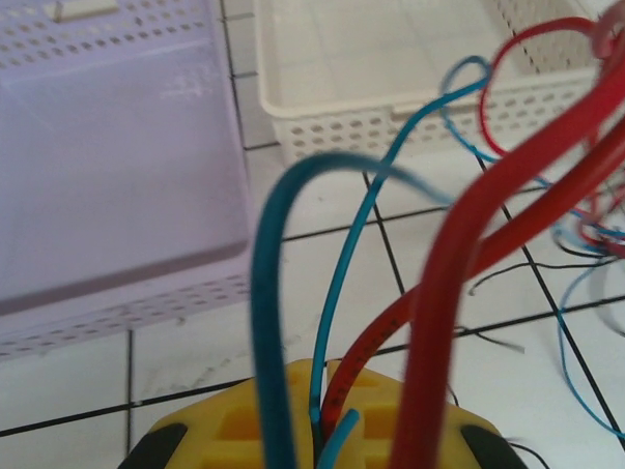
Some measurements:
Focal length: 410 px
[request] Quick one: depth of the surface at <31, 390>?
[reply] It's 11.0 inches away.
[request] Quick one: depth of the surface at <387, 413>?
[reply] It's 2.8 inches away.
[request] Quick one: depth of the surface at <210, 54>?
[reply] It's 17.0 inches away.
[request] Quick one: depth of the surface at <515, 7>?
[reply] It's 15.4 inches away.
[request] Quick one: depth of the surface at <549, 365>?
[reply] It's 10.5 inches away.
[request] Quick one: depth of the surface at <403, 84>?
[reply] It's 15.5 inches away.
